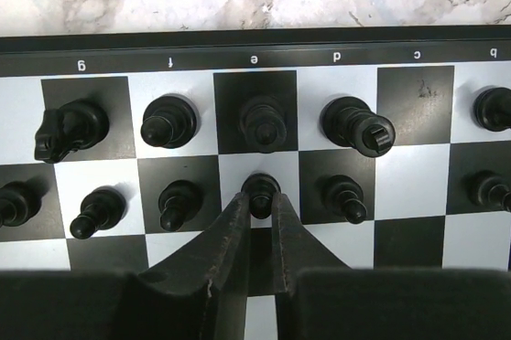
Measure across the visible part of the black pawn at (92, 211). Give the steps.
Actual span ≈ 1.4 cm
Opposite edges: (82, 201), (110, 228)
Apparent span = √((110 - 82)² + (228 - 201)²) = 39 px
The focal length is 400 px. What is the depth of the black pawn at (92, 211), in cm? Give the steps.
Distance from the camera = focal length · actual span / apparent span = 400 · 1.4 / 39 = 14.4 cm
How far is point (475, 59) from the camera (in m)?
0.157
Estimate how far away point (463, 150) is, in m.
0.164
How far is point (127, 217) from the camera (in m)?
0.158
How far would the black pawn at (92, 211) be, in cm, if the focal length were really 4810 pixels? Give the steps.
Distance from the camera = focal length · actual span / apparent span = 4810 · 1.4 / 39 = 172.7 cm
